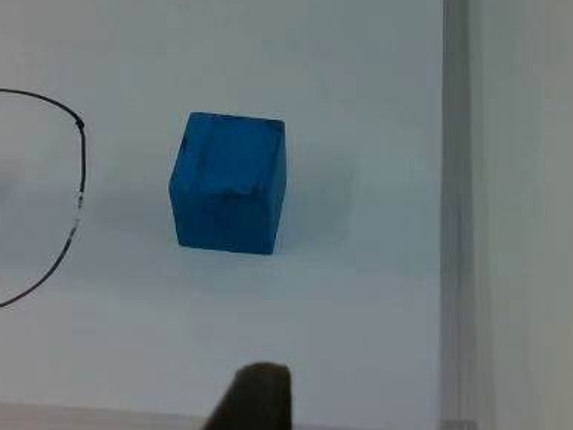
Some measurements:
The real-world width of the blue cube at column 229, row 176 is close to 5.7 cm.
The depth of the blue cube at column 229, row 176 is 42.9 cm.
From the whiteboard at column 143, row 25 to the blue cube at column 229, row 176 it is 19.1 cm.
